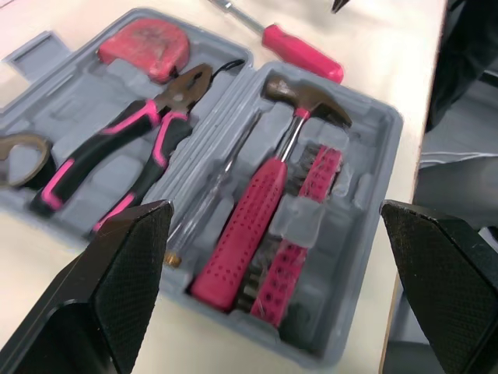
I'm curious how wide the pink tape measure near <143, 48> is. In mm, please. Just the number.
62
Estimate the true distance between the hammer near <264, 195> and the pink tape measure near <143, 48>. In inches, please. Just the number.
6.1
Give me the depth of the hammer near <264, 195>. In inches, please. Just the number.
7.6
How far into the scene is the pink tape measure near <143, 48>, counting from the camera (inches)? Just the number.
9.5
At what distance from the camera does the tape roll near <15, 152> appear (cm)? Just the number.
19.3
